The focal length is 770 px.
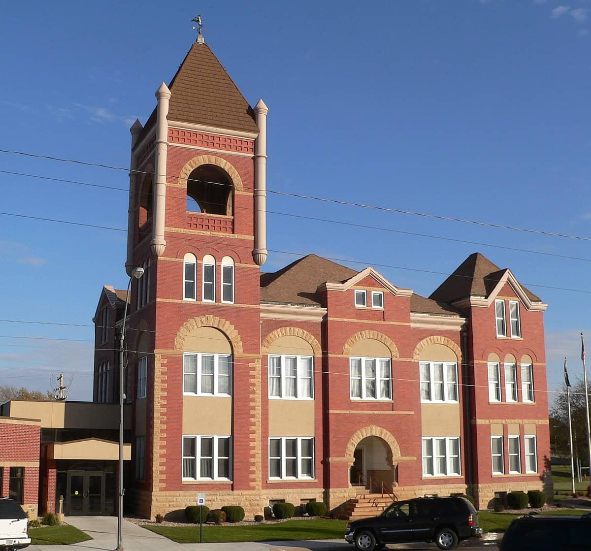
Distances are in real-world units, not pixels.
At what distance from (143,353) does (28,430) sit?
683 centimetres

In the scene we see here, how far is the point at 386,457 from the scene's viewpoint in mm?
42406

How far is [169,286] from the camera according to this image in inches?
1492

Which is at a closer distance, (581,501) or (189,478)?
(189,478)

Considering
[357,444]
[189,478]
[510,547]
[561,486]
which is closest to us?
[510,547]

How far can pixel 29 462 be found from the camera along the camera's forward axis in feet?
115

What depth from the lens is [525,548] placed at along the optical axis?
53.3 feet

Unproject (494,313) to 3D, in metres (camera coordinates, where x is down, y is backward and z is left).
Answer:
(2.32, -46.22, -12.01)

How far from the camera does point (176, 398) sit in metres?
37.0

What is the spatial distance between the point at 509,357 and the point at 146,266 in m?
22.2

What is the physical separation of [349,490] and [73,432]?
14.7 m

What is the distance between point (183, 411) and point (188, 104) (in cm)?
1587

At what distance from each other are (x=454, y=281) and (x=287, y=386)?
14741mm

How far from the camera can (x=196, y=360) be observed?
3800 centimetres

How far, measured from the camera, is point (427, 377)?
44344mm

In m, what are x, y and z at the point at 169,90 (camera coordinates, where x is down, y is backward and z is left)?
(-9.50, -39.44, 6.50)

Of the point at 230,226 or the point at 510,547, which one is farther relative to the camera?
the point at 230,226

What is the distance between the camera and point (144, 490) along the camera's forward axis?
37.2m

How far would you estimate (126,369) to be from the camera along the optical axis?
42656 millimetres

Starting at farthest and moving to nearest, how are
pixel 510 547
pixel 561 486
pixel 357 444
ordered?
1. pixel 561 486
2. pixel 357 444
3. pixel 510 547

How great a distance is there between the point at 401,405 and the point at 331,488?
20.2 ft

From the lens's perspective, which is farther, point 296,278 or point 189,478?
point 296,278

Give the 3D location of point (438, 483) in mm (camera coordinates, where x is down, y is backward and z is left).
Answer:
(11655, -42906, -7977)
